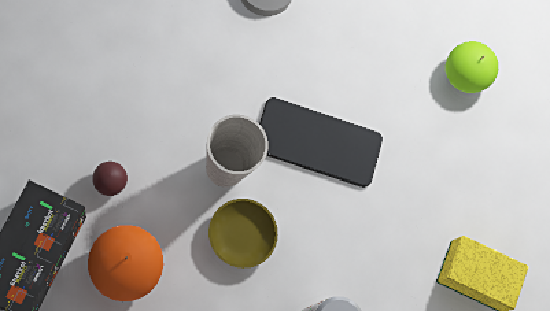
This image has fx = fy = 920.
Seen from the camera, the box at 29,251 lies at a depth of 965 mm.
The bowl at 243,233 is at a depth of 1075 mm.
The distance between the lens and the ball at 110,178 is 1029 mm.
